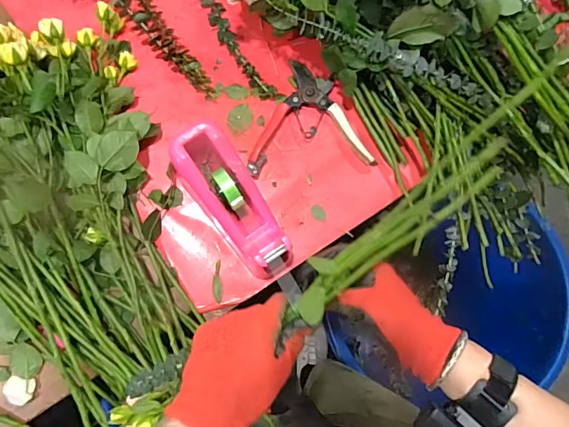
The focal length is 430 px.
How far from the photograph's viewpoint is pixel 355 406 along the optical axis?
1.918 ft

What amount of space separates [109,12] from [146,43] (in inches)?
2.31

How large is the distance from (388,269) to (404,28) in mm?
310

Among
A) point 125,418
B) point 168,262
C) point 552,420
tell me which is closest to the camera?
point 552,420

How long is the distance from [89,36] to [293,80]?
282mm

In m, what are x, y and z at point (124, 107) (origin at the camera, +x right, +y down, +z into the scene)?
(-0.221, -0.146, 0.597)

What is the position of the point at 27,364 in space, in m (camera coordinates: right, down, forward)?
(-0.332, 0.196, 0.560)

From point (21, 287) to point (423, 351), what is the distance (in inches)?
18.95

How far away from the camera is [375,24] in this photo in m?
0.550

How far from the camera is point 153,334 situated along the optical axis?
538 mm

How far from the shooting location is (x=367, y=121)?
2.029 feet

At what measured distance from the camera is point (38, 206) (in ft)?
1.630

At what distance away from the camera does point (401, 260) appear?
1263mm

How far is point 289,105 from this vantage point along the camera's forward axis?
24.05 inches

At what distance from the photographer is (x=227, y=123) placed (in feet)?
2.016

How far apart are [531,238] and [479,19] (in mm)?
328

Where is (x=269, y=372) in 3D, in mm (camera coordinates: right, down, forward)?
(-13, 133, 361)

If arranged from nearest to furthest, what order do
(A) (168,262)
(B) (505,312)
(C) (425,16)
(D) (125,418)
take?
(D) (125,418) → (C) (425,16) → (A) (168,262) → (B) (505,312)

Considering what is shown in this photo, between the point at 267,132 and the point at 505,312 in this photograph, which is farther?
the point at 505,312

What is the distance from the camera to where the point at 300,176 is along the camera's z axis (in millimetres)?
616

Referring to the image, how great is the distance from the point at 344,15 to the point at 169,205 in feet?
1.096

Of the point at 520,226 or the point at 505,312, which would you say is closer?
the point at 520,226
